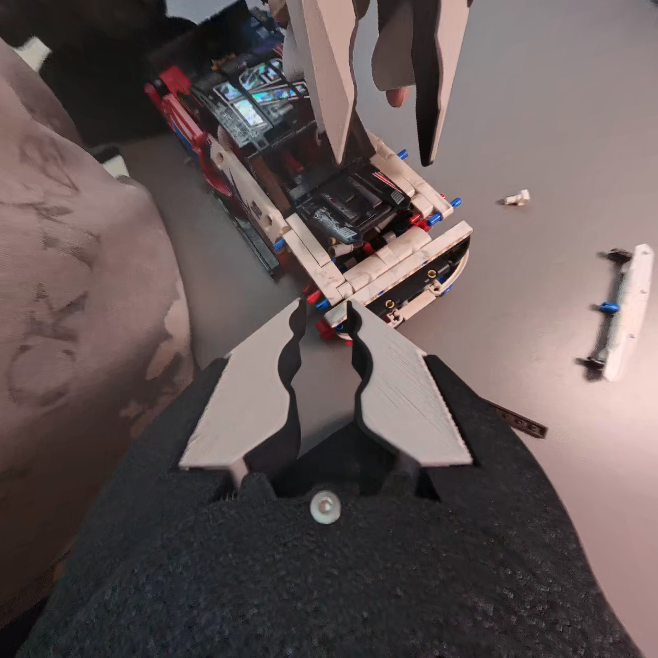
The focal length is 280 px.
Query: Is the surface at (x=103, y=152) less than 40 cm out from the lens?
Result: Yes.
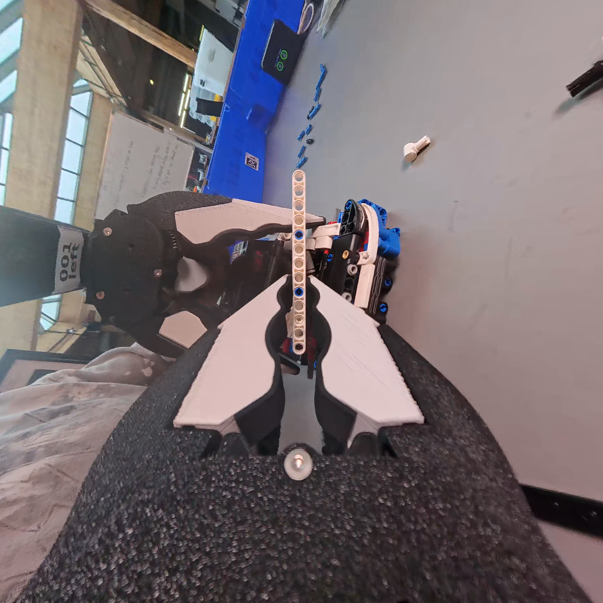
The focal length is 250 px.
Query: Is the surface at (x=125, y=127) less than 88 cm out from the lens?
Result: No.
